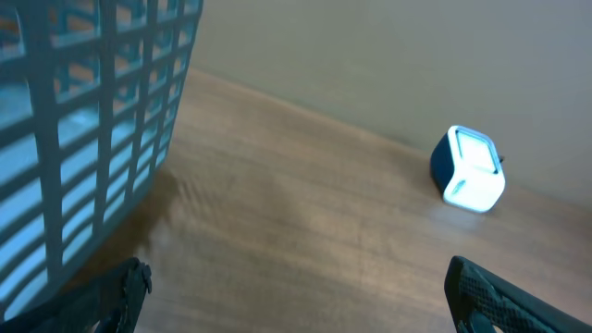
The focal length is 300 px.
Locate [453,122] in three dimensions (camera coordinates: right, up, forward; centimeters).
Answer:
(31.7, 9.0, 60.1)

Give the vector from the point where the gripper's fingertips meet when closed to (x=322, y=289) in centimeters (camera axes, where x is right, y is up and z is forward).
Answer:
(2.6, -8.1, 18.7)

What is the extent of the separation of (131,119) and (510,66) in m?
0.616

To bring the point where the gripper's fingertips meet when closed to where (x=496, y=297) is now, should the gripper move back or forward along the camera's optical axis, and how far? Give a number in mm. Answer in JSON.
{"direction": "back", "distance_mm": 24}

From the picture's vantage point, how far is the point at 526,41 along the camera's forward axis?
20.00 inches

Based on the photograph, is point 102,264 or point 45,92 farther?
point 102,264

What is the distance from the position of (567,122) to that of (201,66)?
726 millimetres

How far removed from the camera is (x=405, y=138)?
633 mm

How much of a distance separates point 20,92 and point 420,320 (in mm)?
333

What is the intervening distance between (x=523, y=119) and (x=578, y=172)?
18.5 centimetres

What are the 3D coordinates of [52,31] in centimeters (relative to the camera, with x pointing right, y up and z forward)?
(-8.3, 4.6, 10.1)

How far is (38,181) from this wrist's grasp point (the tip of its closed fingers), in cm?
11.6

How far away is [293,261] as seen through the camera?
299 millimetres

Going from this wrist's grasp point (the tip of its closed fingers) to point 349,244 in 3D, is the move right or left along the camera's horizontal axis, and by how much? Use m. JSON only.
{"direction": "right", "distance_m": 0.061}

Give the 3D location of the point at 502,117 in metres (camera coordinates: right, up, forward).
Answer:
(0.405, 0.097, 0.583)

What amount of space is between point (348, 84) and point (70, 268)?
522 millimetres

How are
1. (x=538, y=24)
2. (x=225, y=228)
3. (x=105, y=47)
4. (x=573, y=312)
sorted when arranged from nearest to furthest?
(x=105, y=47), (x=225, y=228), (x=573, y=312), (x=538, y=24)

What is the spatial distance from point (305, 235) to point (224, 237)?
0.294 feet

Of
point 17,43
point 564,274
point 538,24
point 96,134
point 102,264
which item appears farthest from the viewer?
point 538,24

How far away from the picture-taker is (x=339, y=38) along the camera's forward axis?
0.548m

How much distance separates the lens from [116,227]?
0.266m

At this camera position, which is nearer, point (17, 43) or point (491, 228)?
point (17, 43)

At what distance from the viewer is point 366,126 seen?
63.1cm

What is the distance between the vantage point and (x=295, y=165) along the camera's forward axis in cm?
44.1

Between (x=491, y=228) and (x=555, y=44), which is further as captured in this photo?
(x=555, y=44)

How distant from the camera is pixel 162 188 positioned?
321 millimetres

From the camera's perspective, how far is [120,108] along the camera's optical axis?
165mm
